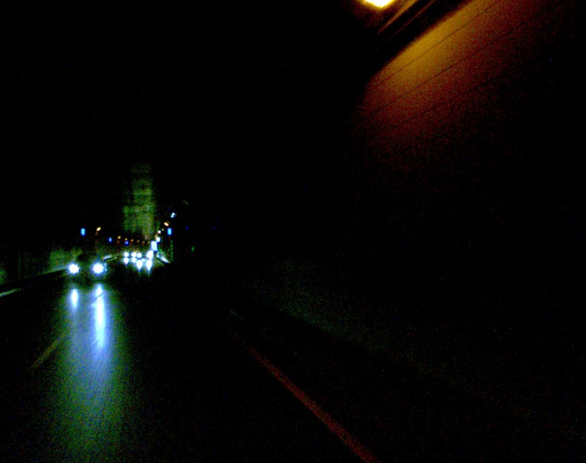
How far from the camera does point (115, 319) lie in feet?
35.2

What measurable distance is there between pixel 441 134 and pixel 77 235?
129 feet

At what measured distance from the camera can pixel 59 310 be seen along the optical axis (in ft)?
39.5

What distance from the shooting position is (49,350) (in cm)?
710

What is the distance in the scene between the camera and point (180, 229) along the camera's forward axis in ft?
123

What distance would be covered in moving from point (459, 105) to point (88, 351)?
6028mm

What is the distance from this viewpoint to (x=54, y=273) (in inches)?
1075

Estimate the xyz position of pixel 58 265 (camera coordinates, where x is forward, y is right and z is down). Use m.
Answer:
(29.91, -16.04, 2.28)

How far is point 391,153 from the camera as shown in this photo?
5.97 m

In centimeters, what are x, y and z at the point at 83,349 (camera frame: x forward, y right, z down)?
(740, -351, 198)

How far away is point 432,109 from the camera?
5297 mm

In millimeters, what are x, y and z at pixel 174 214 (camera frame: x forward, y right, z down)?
(36758, -9451, -1360)

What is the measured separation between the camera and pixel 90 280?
950 inches

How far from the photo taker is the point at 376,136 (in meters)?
6.35
